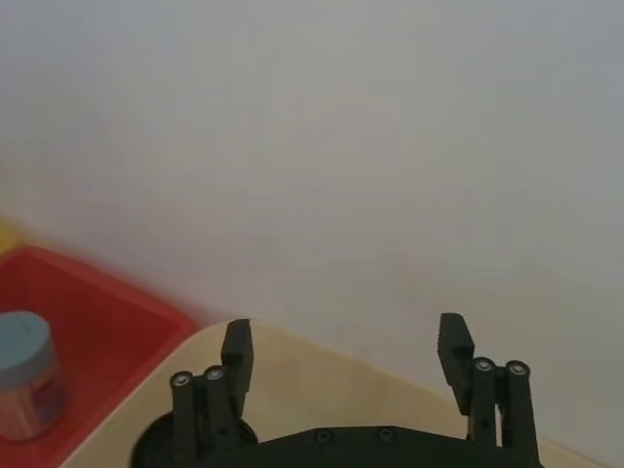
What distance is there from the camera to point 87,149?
0.316 metres

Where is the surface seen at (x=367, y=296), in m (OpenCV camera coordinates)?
(0.032, 0.036, 0.268)

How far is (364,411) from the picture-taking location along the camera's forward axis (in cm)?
30.0

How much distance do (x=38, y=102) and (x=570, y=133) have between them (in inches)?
12.74

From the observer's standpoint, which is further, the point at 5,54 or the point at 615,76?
the point at 5,54

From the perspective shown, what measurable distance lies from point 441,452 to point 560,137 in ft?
0.446

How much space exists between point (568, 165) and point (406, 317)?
4.71 inches

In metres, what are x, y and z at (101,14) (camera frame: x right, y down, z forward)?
(-0.114, -0.119, 0.248)

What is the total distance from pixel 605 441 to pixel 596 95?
192 mm

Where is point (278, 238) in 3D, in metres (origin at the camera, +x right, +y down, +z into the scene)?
(-0.020, 0.003, 0.273)

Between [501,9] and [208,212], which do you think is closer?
[501,9]

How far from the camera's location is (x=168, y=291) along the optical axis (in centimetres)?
35.6

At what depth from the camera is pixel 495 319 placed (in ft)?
0.786

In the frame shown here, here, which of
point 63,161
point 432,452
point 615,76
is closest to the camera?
point 432,452

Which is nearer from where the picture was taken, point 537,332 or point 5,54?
point 537,332

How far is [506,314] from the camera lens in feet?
0.773

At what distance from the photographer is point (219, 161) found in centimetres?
26.3

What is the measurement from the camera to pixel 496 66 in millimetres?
177

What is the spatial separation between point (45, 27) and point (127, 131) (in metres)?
0.076

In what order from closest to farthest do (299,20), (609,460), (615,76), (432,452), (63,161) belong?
(432,452) → (615,76) → (299,20) → (609,460) → (63,161)

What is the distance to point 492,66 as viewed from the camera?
0.584ft

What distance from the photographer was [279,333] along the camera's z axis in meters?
0.313

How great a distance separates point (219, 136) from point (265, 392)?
0.181 m
